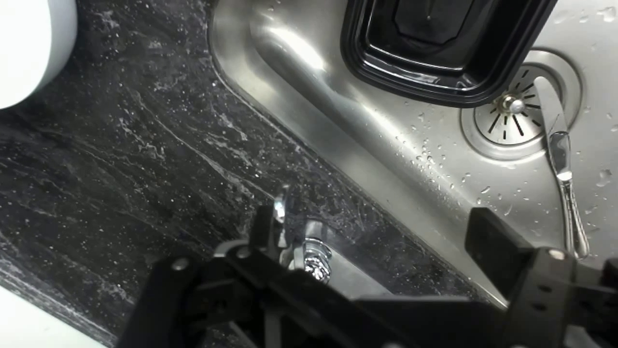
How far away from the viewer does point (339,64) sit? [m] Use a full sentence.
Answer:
In this image, the depth of point (339,64) is roughly 0.337 metres.
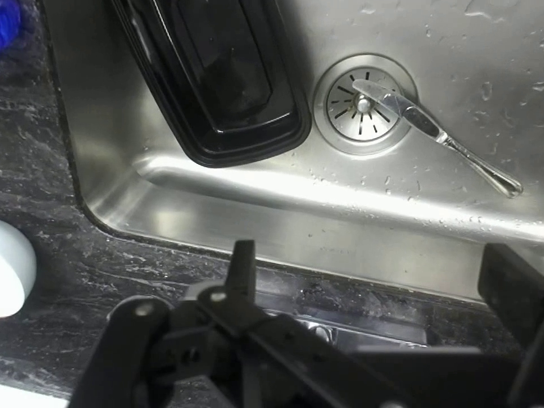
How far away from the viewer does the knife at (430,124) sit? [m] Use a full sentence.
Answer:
In this image, the depth of the knife at (430,124) is roughly 0.453 metres.
